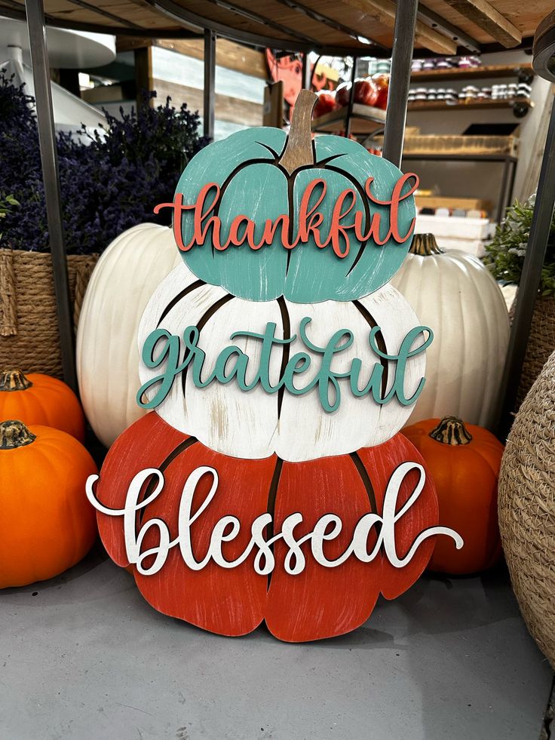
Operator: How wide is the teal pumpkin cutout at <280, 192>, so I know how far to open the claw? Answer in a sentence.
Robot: From the image, the width of the teal pumpkin cutout at <280, 192> is estimated at 0.265 m.
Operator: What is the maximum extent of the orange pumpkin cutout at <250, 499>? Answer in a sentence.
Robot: Judging from the image, the orange pumpkin cutout at <250, 499> is about 0.374 m long.
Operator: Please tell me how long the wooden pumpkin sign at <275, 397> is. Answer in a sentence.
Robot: The maximum extent of the wooden pumpkin sign at <275, 397> is roughly 0.608 m.
